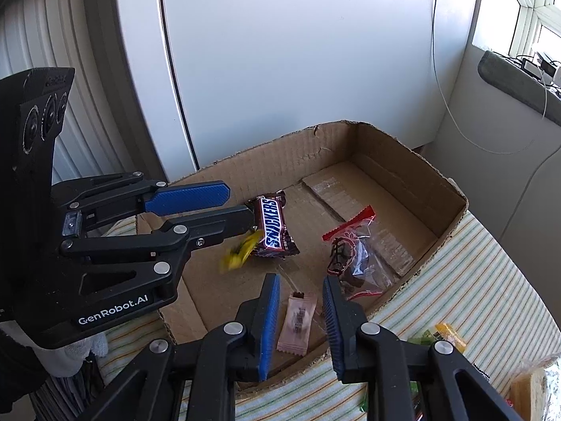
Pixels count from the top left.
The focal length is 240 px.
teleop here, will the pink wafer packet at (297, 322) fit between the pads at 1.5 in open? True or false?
True
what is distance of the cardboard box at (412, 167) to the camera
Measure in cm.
23.2 cm
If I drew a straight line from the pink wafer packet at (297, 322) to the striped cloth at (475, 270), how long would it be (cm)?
19.7 cm
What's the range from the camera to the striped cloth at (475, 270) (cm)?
20.7 cm
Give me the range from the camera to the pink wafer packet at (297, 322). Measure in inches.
6.8 in
